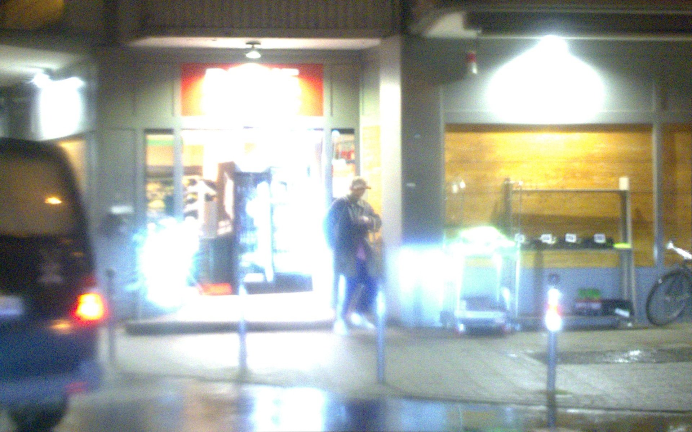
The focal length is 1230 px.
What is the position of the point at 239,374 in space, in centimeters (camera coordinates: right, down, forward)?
(-97, 149, 1142)

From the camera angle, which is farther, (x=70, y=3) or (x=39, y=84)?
(x=39, y=84)

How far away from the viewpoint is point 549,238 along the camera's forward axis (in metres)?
14.6

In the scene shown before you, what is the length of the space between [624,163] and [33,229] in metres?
9.34

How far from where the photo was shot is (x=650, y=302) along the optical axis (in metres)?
14.9

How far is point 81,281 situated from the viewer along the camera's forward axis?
723cm

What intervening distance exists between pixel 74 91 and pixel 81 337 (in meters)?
9.61

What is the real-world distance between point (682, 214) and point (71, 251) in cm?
959

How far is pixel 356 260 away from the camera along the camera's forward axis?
13.9 meters

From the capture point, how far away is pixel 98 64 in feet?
51.3

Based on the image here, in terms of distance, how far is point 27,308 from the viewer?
7.12m

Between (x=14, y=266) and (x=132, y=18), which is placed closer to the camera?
(x=14, y=266)

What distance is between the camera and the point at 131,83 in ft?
50.6

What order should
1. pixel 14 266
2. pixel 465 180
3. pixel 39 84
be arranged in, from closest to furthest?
pixel 14 266, pixel 465 180, pixel 39 84

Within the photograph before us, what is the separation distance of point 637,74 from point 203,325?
6.01 metres

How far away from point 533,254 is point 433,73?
2470mm

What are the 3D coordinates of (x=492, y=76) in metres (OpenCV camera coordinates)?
(1.78, -1.61, 14.77)

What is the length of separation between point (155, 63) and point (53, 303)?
866cm

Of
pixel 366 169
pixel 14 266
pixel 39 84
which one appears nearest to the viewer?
pixel 14 266

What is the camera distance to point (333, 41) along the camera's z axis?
15.2 m

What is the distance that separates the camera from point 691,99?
15.0 metres

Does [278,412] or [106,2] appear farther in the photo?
[278,412]

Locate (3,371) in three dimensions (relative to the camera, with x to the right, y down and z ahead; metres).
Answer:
(-1.91, 0.89, 6.95)
